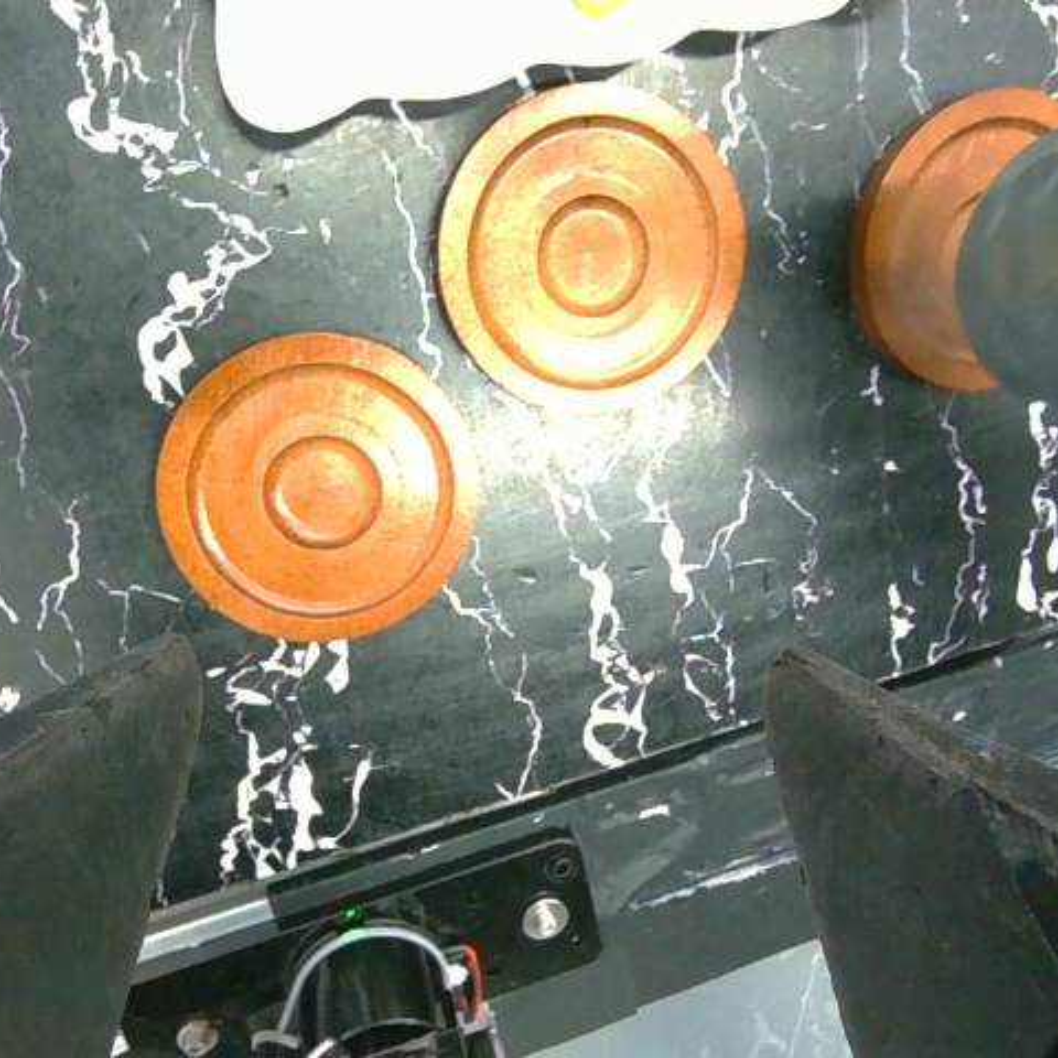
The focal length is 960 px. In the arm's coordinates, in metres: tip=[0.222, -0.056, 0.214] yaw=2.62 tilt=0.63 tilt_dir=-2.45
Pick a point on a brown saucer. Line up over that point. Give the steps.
Brown saucer: pixel (918, 232)
Where the gripper would land: (351, 433)
Offset right in the image ≈ 0.209 m
Offset up in the image ≈ 0.066 m
Image right, in the arm's axes = (cos(yaw), sin(yaw)) = (cos(2.62), sin(2.62)) = (-0.867, 0.498)
Image up, in the arm's axes = (-sin(yaw), cos(yaw)) = (-0.498, -0.867)
Move = offset right × image right + offset up × image up = 0.209 × (-0.867, 0.498) + 0.066 × (-0.498, -0.867) = (-0.214, 0.047) m
Target = tip + move = (0.222, -0.056) + (-0.214, 0.047) = (0.008, -0.009) m
Length of the move = √((-0.214)² + 0.047²) = 0.219 m
Lined up before the move (within 0.02 m)? 0.219 ≥ 0.02, so no
